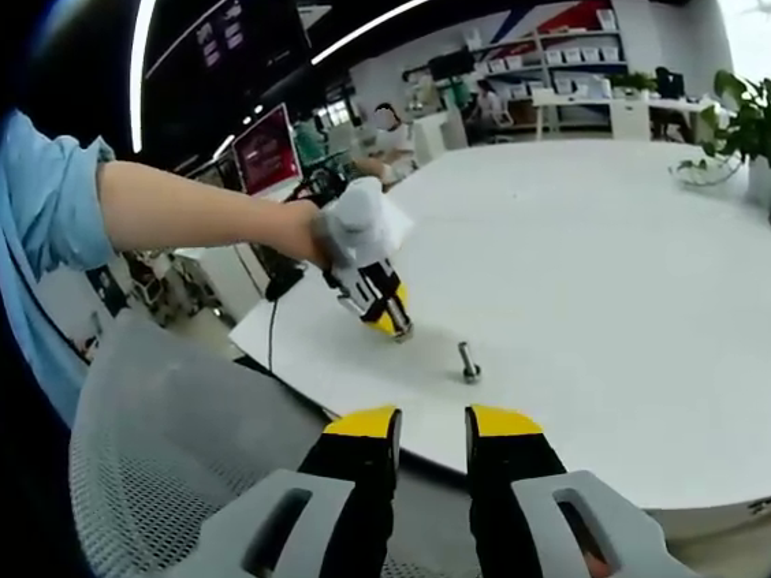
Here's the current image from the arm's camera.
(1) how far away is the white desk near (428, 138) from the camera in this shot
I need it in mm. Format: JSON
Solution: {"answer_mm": 3503}
